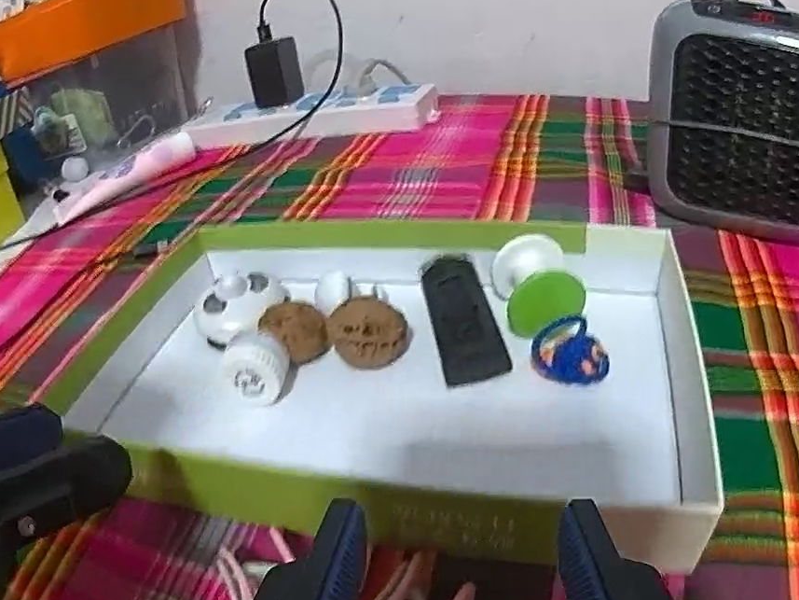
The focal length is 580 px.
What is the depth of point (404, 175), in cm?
37.9
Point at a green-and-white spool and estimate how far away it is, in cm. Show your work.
Location: (541, 291)
Endpoints: (507, 317), (582, 282)
Size in pixels = sqrt((582 - 507)^2 + (317 - 282)^2) = 83 px
Real size ≈ 3.4 cm
Distance from the camera = focal length * real size / size in pixels = 580 * 3.4 / 83 = 23.8 cm
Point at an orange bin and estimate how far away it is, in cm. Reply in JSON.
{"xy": [79, 16], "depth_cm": 40.1}
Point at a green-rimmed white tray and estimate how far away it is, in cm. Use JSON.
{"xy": [695, 435], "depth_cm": 17.0}
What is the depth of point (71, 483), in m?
0.117
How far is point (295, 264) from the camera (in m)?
0.283
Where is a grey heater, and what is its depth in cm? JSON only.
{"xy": [755, 117], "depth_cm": 25.0}
